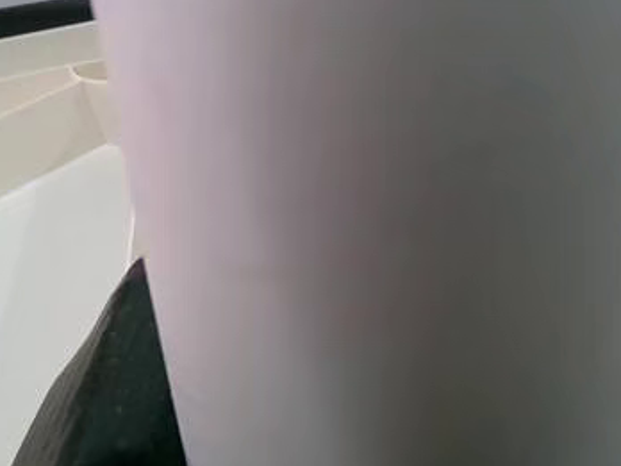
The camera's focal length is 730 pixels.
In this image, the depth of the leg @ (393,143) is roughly 5.0 centimeters.
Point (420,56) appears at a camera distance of 4.7 centimeters.
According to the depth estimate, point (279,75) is 4.9 centimeters from the camera.
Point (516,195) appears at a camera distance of 5.3 centimeters.
